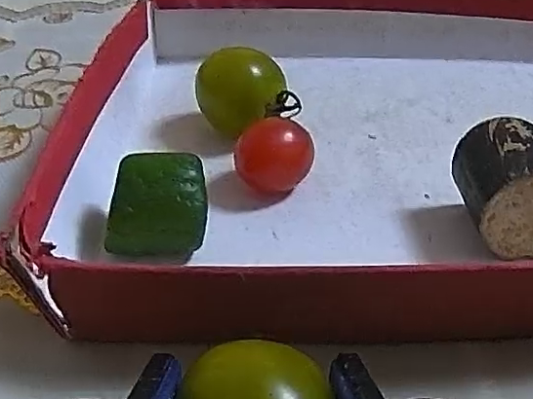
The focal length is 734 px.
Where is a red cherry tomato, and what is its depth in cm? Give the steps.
Pixel: (273, 156)
Edge pixels: (246, 184), (301, 126)
Apparent size = √((301 - 246)² + (184 - 126)²) = 80 px
True size ≈ 2.7 cm
Depth = focal length × true size / apparent size = 734 × 2.7 / 80 = 24.8 cm
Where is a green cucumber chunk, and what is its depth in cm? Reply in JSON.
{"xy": [156, 204], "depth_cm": 21.0}
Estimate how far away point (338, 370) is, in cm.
13.9
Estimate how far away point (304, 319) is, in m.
0.182
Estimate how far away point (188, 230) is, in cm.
21.2
